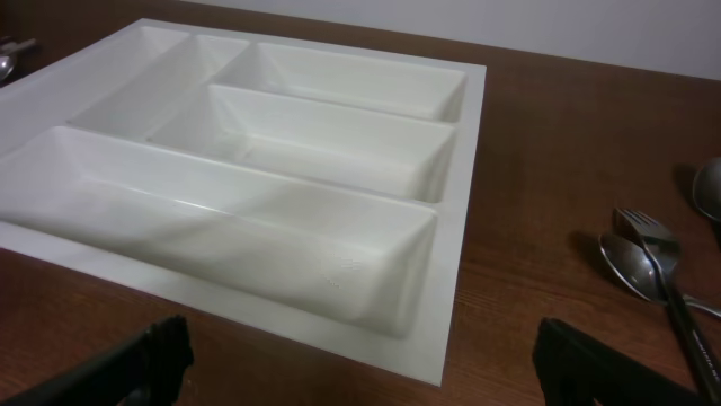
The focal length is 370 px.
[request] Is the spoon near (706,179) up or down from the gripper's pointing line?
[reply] Down
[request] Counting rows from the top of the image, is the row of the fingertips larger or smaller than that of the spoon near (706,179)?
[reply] Larger
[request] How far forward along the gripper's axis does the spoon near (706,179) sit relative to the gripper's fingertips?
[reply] About 0.216m
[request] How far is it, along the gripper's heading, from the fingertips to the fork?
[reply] About 0.147m
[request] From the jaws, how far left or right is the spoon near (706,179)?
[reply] Right by 0.294m
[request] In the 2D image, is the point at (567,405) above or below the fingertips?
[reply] Below
